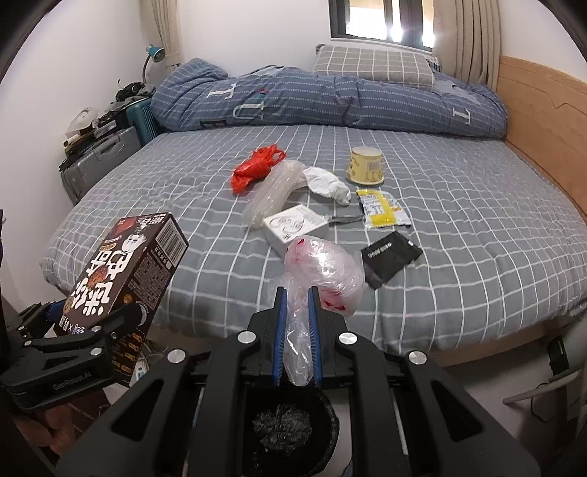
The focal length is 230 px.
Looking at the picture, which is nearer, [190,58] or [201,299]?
[201,299]

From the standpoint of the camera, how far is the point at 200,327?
0.275 m

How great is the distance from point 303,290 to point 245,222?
0.906 feet

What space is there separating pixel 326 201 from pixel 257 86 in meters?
0.741

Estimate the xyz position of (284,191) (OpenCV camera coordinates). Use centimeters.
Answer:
(-2.3, -7.8, 36.9)

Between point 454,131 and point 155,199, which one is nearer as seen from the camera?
point 155,199

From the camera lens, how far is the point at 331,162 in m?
0.571

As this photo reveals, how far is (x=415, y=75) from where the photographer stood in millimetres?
736

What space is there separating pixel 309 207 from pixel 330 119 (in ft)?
2.030

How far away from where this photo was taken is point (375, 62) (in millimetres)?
821

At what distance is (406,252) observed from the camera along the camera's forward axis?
313 millimetres

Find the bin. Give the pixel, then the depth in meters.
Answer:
(286, 432), 0.463 meters

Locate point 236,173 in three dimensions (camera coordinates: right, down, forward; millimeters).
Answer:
(-133, -139, 454)

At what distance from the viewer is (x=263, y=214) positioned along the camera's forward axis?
0.343 metres

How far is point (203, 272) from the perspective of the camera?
12.02 inches

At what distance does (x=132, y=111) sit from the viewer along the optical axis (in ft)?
2.735

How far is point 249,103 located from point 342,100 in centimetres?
39.6

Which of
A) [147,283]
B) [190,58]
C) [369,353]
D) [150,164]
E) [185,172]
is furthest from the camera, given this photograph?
[190,58]
